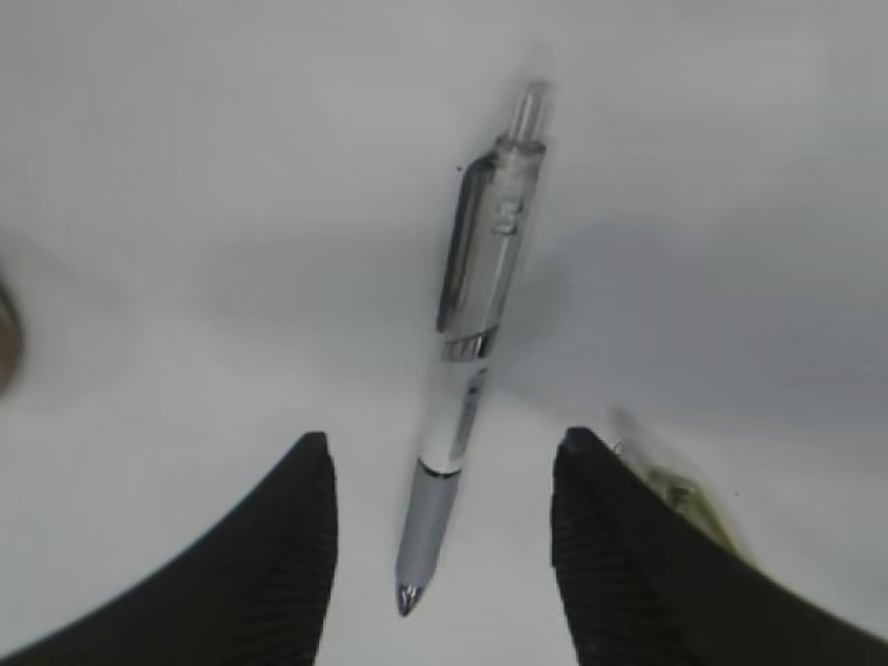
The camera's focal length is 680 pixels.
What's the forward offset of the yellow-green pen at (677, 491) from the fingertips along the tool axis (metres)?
0.031

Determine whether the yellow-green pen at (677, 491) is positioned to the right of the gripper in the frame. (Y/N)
Y

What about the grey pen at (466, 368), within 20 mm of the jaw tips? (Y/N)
N

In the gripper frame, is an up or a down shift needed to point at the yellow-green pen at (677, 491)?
down

